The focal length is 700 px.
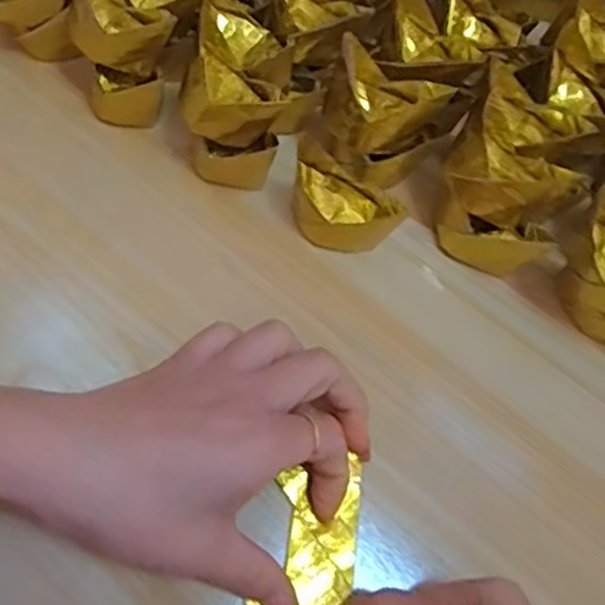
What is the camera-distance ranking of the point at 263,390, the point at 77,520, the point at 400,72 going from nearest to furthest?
the point at 77,520 → the point at 263,390 → the point at 400,72

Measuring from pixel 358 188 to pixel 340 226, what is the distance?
0.03 metres

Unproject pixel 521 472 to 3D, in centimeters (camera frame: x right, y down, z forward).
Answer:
(9.9, 7.6, 36.3)

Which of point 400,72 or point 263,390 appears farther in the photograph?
point 400,72

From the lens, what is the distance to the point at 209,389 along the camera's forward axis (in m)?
0.27

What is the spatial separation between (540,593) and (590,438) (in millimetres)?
73

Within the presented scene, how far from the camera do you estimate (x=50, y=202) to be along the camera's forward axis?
13.61 inches

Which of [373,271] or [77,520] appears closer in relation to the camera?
[77,520]

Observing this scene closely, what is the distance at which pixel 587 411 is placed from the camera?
1.188 ft

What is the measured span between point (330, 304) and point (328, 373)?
8.6 cm

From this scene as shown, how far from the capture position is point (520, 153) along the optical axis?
341 mm

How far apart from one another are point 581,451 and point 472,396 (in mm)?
51

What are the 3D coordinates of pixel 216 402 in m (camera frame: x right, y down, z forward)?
(-0.034, 0.036, 0.268)

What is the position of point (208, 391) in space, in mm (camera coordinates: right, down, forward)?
(-37, 33, 273)

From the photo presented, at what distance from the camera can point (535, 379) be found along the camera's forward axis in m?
0.37

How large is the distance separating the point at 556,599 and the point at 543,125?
0.21 m

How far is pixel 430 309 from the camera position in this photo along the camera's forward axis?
37.3cm

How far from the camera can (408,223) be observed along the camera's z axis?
37.3 centimetres

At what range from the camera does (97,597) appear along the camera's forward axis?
0.28 meters

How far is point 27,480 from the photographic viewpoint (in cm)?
23.1

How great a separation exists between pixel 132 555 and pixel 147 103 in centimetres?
21.0

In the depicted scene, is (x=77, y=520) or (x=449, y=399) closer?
(x=77, y=520)

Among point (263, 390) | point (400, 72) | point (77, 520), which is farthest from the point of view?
point (400, 72)
